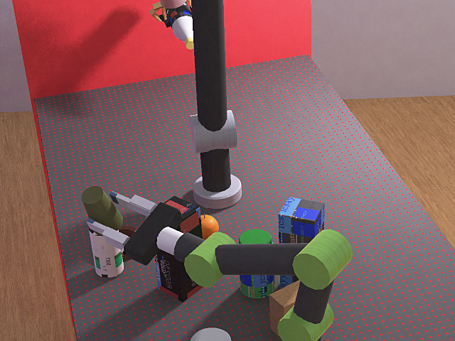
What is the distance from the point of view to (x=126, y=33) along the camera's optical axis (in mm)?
2817

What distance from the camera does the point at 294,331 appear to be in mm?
1723

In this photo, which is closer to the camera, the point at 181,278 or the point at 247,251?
the point at 247,251

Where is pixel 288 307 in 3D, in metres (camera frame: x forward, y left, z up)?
(1.888, -0.119, -0.265)

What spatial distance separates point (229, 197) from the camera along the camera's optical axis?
2316mm

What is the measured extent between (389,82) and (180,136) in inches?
83.09

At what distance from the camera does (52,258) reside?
3.657 metres

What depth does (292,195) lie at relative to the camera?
236.1 cm

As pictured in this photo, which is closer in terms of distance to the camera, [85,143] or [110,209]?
[110,209]

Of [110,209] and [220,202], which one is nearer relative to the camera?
[110,209]

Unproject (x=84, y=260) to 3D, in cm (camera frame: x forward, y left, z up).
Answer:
(218.7, 32.0, -20.2)

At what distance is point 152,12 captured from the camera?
101.48 inches

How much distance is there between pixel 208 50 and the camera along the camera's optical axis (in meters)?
2.080

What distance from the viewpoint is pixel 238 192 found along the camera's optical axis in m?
2.333

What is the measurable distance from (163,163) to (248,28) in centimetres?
61.0

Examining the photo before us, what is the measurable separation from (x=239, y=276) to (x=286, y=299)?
170 millimetres

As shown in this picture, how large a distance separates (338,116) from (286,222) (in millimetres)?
779

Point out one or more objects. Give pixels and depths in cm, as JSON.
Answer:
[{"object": "bottle", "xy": [182, 23], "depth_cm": 258.6}]
